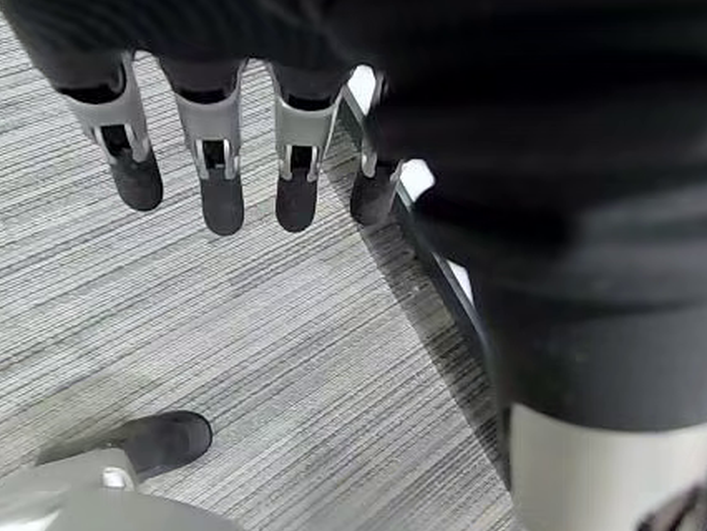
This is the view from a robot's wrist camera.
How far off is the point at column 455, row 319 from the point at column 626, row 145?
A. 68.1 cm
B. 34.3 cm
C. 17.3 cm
A
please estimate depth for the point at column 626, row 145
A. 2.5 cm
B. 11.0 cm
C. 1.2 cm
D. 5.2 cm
D
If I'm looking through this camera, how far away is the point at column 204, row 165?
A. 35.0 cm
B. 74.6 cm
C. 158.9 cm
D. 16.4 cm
D
